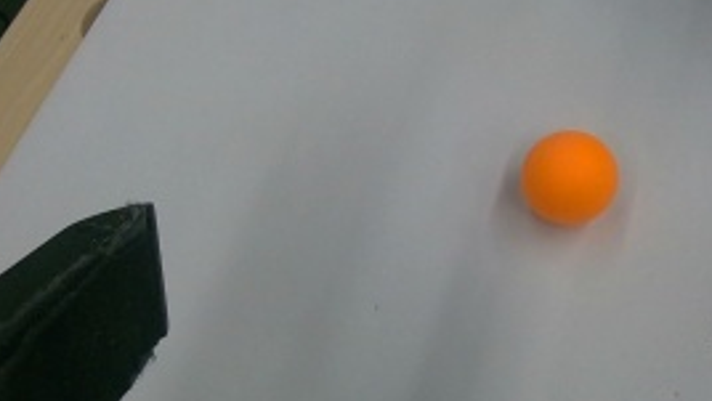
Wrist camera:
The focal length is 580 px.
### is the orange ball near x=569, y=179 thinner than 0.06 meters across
yep

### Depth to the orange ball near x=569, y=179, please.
233 millimeters

